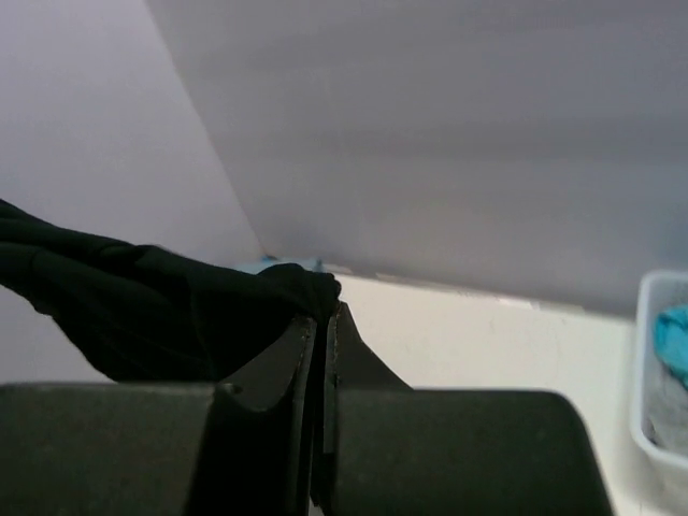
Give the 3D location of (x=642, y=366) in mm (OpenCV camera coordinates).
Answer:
(424, 145, 593)

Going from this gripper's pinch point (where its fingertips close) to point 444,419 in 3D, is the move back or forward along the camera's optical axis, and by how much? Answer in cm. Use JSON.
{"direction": "back", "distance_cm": 11.7}

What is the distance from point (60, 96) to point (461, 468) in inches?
37.67

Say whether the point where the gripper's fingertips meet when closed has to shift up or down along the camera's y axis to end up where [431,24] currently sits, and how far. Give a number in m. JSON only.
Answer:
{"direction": "up", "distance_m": 0.377}

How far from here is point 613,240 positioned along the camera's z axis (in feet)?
2.340

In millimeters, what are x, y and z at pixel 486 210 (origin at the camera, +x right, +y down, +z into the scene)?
(269, -103, 796)

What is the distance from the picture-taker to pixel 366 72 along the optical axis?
28.66 inches

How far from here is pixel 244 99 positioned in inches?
35.51

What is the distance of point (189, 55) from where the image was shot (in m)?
0.895

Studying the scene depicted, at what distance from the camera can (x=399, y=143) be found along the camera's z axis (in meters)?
0.791

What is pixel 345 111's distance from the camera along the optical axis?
0.800 meters

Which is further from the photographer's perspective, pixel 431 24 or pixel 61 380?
pixel 61 380

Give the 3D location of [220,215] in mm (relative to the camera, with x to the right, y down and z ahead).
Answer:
(-326, -129, 1111)

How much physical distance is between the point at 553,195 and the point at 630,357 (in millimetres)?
306

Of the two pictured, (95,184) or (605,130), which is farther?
(95,184)

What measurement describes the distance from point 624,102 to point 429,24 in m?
0.298

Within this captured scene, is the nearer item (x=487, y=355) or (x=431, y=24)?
(x=431, y=24)

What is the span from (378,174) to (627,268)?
485 millimetres

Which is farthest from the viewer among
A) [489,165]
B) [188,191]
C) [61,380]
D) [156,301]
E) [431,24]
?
[188,191]

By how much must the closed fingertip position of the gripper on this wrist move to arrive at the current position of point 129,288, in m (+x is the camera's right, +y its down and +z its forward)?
(-0.090, -0.006, 0.038)

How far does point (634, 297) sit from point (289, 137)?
0.748m

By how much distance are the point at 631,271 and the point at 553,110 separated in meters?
0.330

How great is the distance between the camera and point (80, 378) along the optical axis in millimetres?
856

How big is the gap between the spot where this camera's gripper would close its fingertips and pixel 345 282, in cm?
90.4

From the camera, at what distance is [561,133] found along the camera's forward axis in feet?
2.101

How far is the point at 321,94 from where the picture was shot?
2.629 feet

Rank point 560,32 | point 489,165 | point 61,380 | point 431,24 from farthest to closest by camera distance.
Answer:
1. point 61,380
2. point 489,165
3. point 431,24
4. point 560,32
